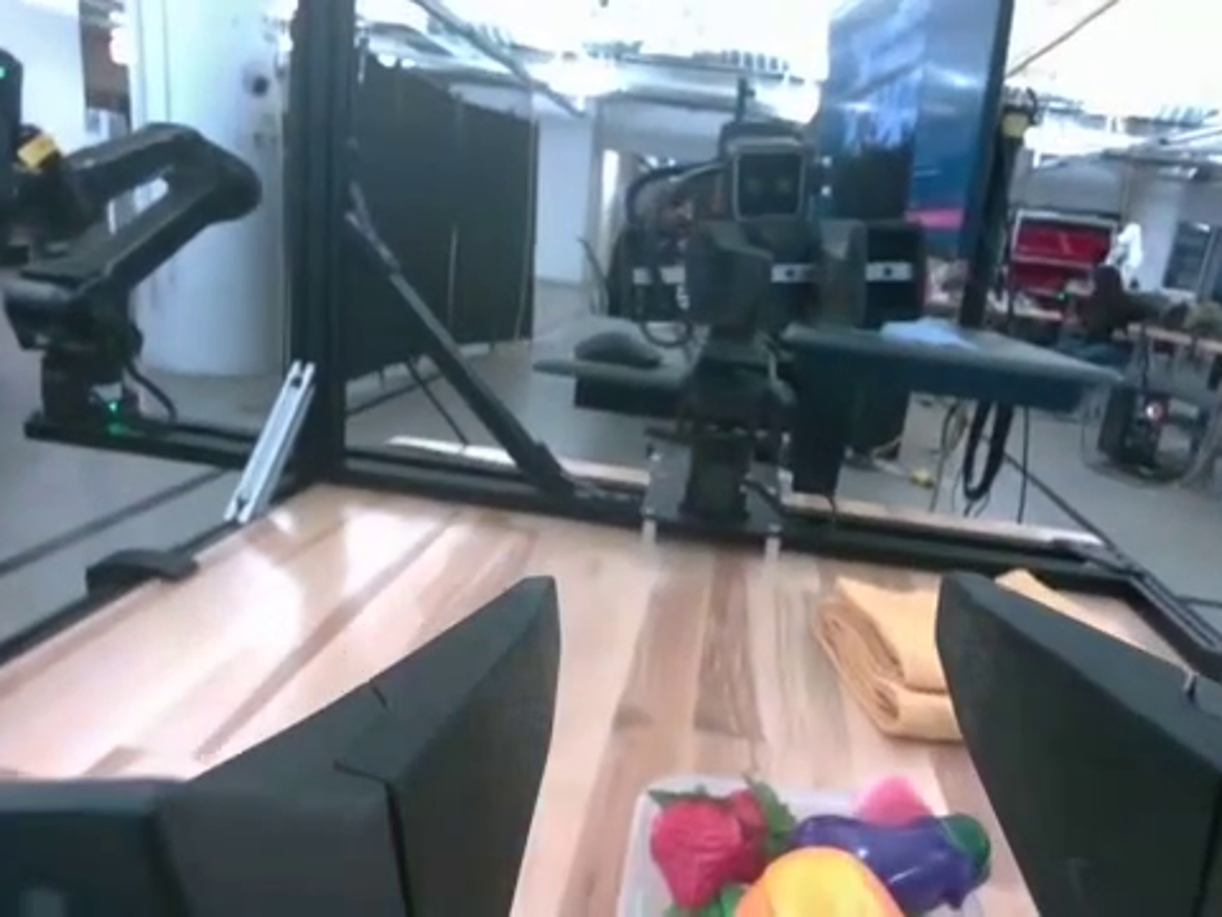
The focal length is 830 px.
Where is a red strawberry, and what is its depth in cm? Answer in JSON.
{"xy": [701, 852], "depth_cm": 27.5}
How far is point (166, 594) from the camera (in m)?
0.525
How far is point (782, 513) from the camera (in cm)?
75.5
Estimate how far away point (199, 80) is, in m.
3.373
